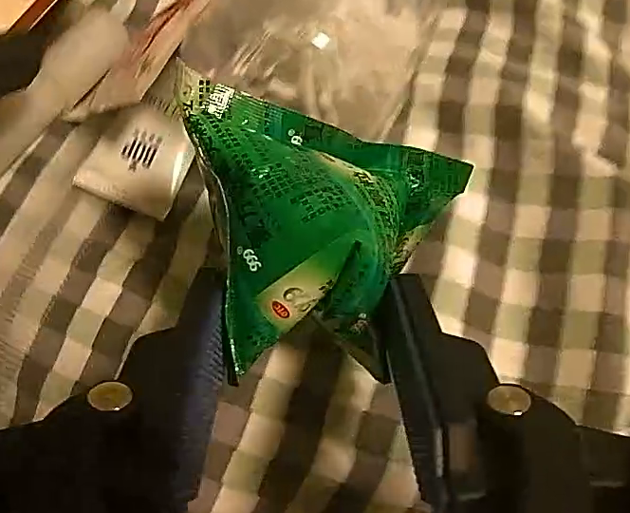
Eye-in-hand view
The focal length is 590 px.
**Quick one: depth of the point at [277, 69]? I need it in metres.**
0.149 m

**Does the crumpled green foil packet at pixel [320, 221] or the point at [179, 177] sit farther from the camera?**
The point at [179, 177]

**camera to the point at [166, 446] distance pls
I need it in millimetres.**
78 mm

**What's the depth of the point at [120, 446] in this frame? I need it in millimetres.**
78 mm

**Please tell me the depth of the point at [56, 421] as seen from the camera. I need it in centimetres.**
7.7 cm

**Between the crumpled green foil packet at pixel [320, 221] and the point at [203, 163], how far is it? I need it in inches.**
1.1 in

